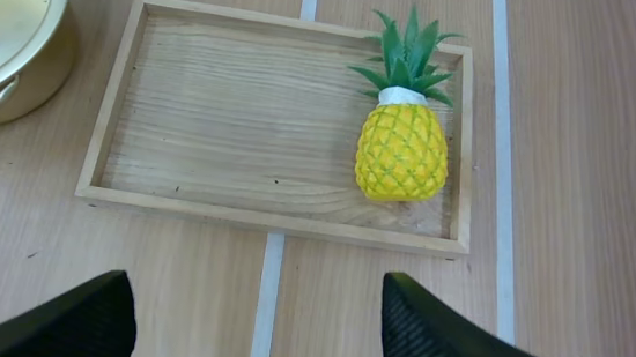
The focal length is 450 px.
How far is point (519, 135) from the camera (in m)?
0.351
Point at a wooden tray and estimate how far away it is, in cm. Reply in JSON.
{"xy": [234, 111], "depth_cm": 32.9}
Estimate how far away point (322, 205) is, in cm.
31.4
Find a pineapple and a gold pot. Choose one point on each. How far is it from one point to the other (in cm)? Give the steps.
Pineapple: pixel (401, 154), depth ≈ 26.9 cm
Gold pot: pixel (6, 34), depth ≈ 33.3 cm
Difference in the image plane ≈ 29.7 cm
Depth difference = 33.3 - 26.9 = 6.4 cm
Distance = √(difference in the image plane² + depth difference²) = √(29.7² + 6.4²) = 30.4 cm
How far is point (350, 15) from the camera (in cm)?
37.1
